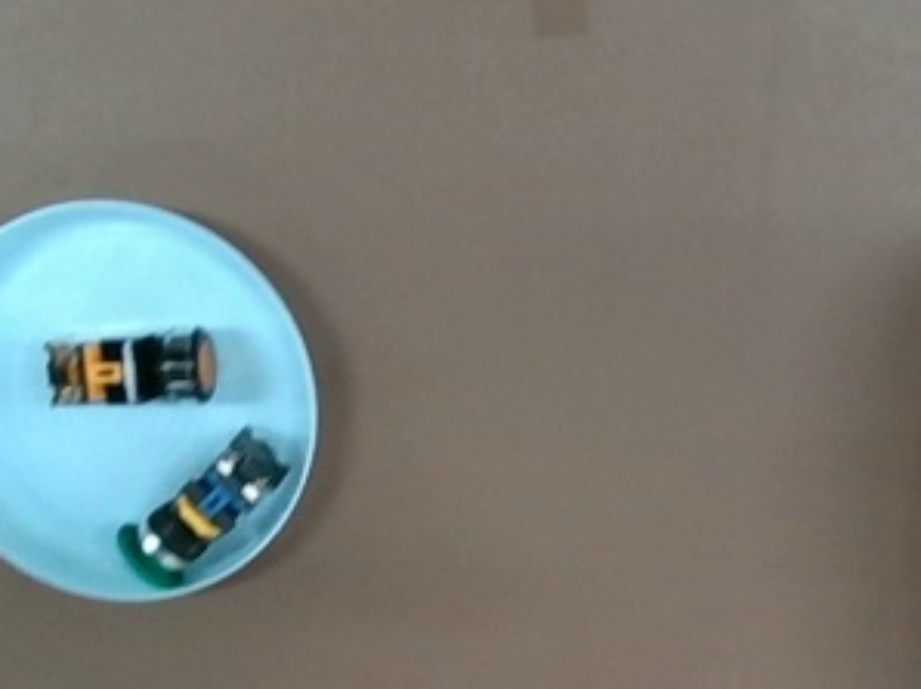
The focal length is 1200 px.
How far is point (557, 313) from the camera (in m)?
0.547
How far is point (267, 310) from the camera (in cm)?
54.6
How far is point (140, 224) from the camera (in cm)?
53.9
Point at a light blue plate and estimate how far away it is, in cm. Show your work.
Pixel: (44, 480)
Edge pixels: (115, 202), (115, 600)
Size in the image = 600 - 202 = 398 px
True size ≈ 18.5 cm
Distance from the camera = focal length · true size / size in the image = 1200 · 18.5 / 398 = 55.8 cm
